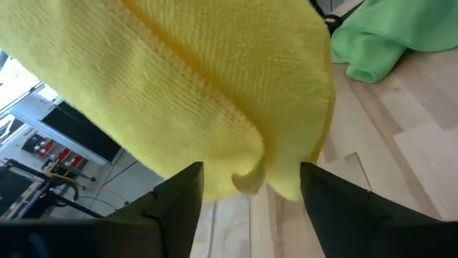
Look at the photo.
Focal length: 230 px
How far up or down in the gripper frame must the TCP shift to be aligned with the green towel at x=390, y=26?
3.3 inches up
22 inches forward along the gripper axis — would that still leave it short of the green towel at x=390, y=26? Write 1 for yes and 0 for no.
0
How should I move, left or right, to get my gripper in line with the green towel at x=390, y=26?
Right
